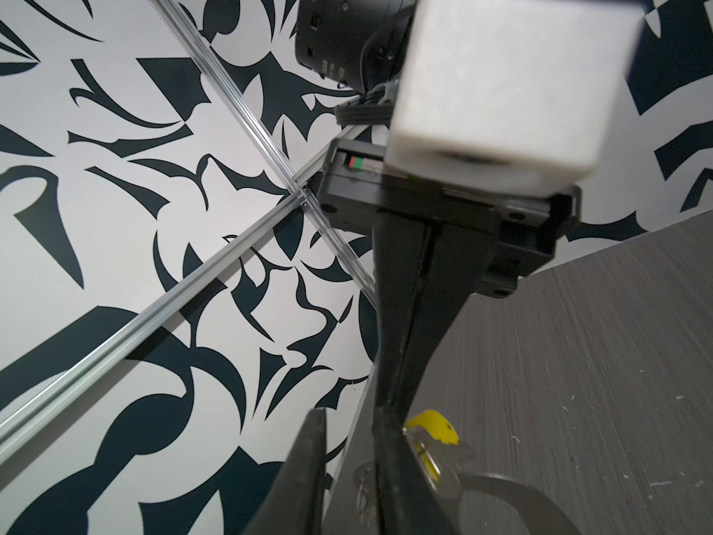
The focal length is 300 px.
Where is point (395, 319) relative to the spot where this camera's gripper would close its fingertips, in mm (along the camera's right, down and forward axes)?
(18, -30, 16)

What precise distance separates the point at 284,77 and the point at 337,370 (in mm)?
644

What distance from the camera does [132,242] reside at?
0.456 m

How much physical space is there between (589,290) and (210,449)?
65.3cm

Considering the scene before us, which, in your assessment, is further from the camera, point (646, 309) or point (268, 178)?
point (268, 178)

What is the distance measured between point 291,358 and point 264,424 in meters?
0.125

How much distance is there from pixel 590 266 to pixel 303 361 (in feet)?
1.876

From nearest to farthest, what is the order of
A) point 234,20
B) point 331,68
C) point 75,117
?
point 331,68 < point 75,117 < point 234,20

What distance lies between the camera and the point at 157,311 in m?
0.426

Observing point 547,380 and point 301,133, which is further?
point 301,133

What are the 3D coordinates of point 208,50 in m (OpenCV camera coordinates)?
(-0.354, -0.484, 0.679)

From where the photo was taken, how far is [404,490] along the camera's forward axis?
65 mm

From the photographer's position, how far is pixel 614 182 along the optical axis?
1.851ft

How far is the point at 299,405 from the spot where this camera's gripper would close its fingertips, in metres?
0.546

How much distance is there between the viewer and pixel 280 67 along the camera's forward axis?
66.0 centimetres

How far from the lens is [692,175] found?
1.730ft

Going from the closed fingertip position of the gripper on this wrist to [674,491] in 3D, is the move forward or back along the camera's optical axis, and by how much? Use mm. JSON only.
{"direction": "forward", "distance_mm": 196}

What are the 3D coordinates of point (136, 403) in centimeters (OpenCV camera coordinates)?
(-30.1, 17.3, 40.4)

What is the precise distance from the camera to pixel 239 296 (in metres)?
0.572

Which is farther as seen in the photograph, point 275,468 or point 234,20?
point 234,20

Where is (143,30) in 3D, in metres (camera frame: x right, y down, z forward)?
(-0.451, -0.466, 0.596)

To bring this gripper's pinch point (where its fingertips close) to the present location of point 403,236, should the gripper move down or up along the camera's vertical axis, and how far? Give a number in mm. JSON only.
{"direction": "up", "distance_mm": 58}

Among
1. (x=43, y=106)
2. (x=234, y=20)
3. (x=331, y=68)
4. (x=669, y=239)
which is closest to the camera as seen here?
(x=331, y=68)

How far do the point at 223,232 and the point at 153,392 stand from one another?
28.8 centimetres

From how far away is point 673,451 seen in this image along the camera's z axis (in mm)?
312

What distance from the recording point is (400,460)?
0.237 ft

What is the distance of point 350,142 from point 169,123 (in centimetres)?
62.2
